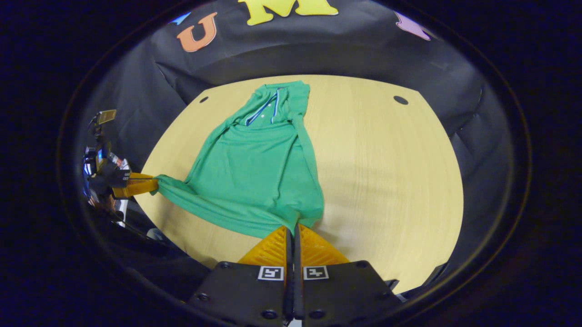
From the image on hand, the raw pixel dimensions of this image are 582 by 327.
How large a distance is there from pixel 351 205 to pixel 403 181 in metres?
0.12

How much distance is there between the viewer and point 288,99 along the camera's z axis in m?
0.38

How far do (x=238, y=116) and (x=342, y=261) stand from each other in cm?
40.3

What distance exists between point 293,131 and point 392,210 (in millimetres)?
264

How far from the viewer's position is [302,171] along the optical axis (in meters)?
0.26

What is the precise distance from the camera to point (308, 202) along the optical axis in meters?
0.23

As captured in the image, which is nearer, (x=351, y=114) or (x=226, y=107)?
(x=351, y=114)

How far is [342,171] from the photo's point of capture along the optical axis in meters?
0.24

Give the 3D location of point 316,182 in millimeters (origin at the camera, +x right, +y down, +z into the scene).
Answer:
(41, 29, 239)

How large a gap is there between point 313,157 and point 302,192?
0.248 feet

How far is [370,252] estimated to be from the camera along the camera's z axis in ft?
0.54

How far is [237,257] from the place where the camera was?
194mm

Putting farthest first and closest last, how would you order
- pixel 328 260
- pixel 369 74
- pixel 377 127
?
pixel 369 74, pixel 377 127, pixel 328 260

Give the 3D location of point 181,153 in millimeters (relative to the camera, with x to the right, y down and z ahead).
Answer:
(-351, -50, 364)

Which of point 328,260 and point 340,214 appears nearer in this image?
point 328,260

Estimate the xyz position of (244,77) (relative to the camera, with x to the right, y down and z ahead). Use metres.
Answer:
(-0.236, -0.504, 0.564)

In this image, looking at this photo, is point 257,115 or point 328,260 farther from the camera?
point 257,115

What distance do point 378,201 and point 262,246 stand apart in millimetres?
196

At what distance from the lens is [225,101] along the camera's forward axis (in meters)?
0.48

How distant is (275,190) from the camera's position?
0.25 metres

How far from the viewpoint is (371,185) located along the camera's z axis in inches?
8.69

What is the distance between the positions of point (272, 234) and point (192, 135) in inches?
18.31

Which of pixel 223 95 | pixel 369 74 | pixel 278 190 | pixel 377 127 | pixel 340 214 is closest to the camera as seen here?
pixel 340 214
